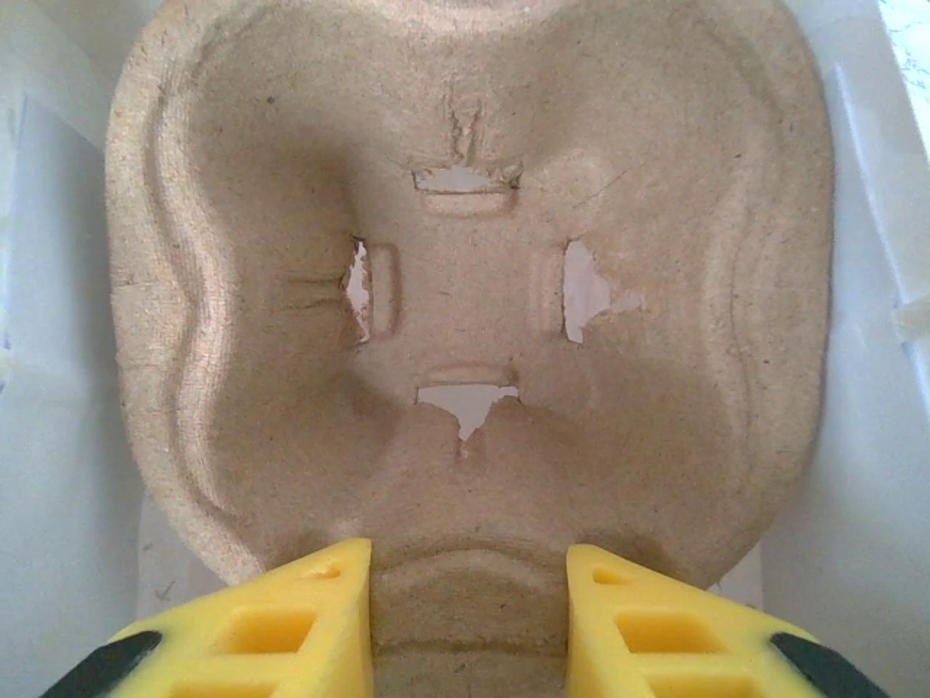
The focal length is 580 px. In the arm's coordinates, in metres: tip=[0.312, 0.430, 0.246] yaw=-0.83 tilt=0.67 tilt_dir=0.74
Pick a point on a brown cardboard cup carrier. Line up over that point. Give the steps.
Brown cardboard cup carrier: at (465, 218)
Spot straight below the gripper: (467, 571)
Gap right in the picture ~ 0.000 m
Gap up in the picture ~ 0.067 m
Picture right, in the arm's axes = (cos(yaw), sin(yaw)) = (cos(-0.83), sin(-0.83)) = (0.675, -0.738)
Picture up, in the arm's axes = (-sin(yaw), cos(yaw)) = (0.738, 0.675)
Move = gap right * picture right + gap up * picture up = 0.000 * (0.675, -0.738) + 0.067 * (0.738, 0.675) = (0.049, 0.045) m
Goal = tip + move = (0.312, 0.430) + (0.049, 0.045) = (0.361, 0.475) m
Distance to move = sqrt(0.049**2 + 0.045**2) = 0.067 m
Lined up before the move (within 0.02 m)? 0.067 >= 0.02, so no
